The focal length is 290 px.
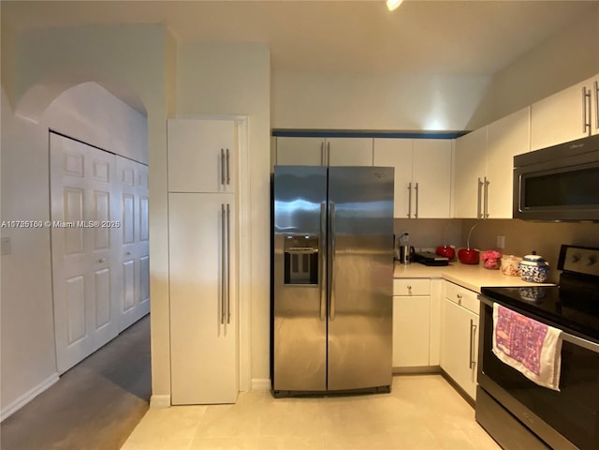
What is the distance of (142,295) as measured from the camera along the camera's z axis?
378 centimetres

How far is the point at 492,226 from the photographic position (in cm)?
265

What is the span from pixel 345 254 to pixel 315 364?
33.4 inches

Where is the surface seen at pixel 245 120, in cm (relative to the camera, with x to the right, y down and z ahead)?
(-41, -80, 222)

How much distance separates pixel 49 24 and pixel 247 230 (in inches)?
76.7

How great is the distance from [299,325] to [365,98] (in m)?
2.08

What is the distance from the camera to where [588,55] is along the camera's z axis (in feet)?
6.10

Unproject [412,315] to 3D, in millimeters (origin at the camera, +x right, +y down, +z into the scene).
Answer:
(931, 746, 2389)

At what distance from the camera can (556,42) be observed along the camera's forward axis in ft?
6.77

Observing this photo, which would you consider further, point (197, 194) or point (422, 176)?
point (422, 176)

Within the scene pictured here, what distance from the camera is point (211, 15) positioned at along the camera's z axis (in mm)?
1893

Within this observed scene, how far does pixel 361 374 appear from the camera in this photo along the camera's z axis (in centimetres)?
219

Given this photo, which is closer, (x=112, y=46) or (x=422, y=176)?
(x=112, y=46)

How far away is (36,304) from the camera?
2195 mm

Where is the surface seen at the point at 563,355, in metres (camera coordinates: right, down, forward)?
(1.25, 0.62, 1.37)

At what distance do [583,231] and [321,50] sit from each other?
2214mm

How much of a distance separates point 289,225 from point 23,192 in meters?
1.94

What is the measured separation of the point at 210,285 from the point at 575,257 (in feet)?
7.94

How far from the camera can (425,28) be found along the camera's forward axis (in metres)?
2.01

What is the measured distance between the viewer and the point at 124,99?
10.4 feet
